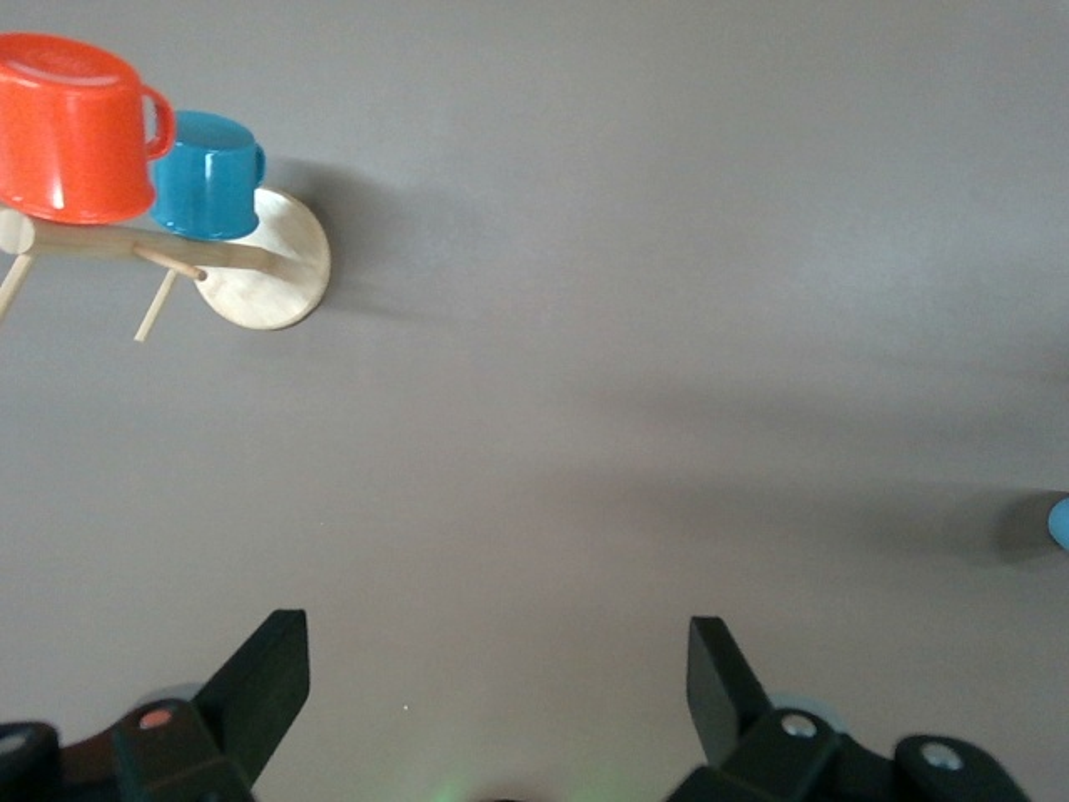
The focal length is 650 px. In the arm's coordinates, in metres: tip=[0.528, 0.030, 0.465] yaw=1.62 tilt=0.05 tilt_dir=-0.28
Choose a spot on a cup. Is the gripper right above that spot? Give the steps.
Cup: at (75, 154)
Where the gripper would land: (536, 408)
Error right in the picture ≈ -0.223 m
Error up in the picture ≈ 0.173 m
Picture right, in the arm's axes = (cos(yaw), sin(yaw)) = (cos(1.62), sin(1.62)) = (-0.049, 0.999)
Picture up, in the arm's axes = (-sin(yaw), cos(yaw)) = (-0.999, -0.049)
Move = error right × picture right + error up × picture up = -0.223 × (-0.049, 0.999) + 0.173 × (-0.999, -0.049) = (-0.162, -0.231) m
Target = tip + move = (0.528, 0.030) + (-0.162, -0.231) = (0.366, -0.201) m
Length of the move = √((-0.162)² + (-0.231)²) = 0.282 m
Lined up (within 0.02 m)? 0.282 ≥ 0.02, so no
